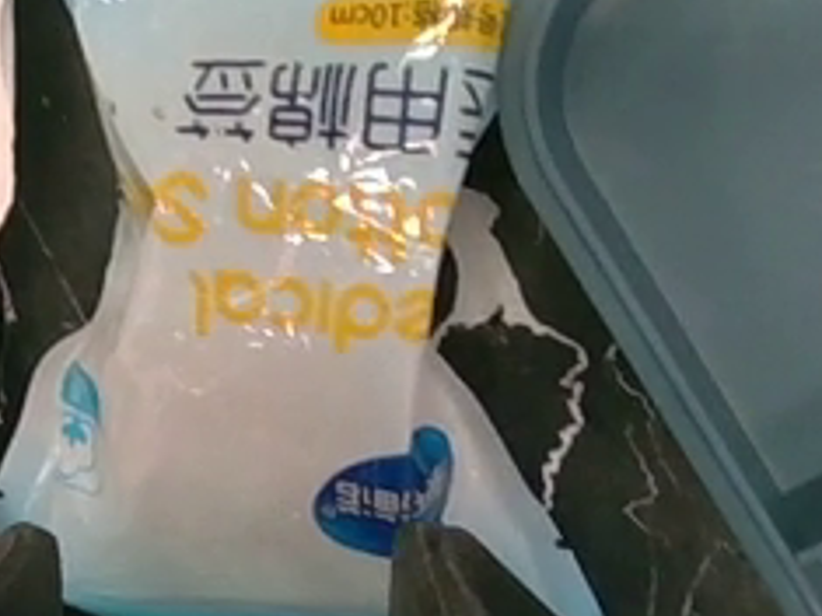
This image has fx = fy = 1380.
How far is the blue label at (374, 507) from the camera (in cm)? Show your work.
True size: about 1.8 cm
Edge pixels: (327, 533), (454, 465)
Apparent size = sqrt((454 - 327)^2 + (533 - 465)^2) = 144 px
Depth = focal length * true size / apparent size = 1380 * 1.8 / 144 = 17.2 cm
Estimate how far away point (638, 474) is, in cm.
19.5
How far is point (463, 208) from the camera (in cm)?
19.2
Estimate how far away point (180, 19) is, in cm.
16.4
